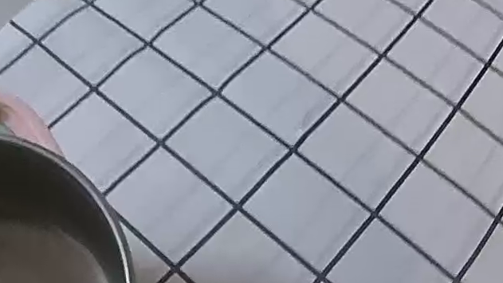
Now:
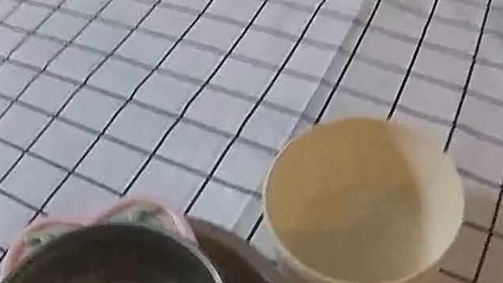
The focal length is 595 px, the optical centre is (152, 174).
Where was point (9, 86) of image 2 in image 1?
[154, 107]
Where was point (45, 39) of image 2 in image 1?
[223, 26]
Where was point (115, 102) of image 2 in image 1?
[350, 210]
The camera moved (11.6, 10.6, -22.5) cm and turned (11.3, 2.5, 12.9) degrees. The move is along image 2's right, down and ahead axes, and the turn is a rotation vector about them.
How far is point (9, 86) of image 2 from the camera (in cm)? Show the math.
In image 1: (154, 107)
Lens distortion: small
Corrected for the turn = (154, 107) rotated by (-11.3, -2.5, -12.9) degrees = (126, 228)
Shift in y = 228 - 86 = 142 px
Pixels from centre = 228 - 174 = 54 px
Depth = (focal length × move down - pixels from centre × move ahead) / shift = (595 × 10.6 - 54 × (-22.5)) / 142 = (6307 - (-1215)) / 142 = 7522 / 142 = 53.0 cm
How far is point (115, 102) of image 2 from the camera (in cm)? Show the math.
In image 1: (350, 210)
Lens distortion: too large to triangulate
Depth ≈ 48.2 cm
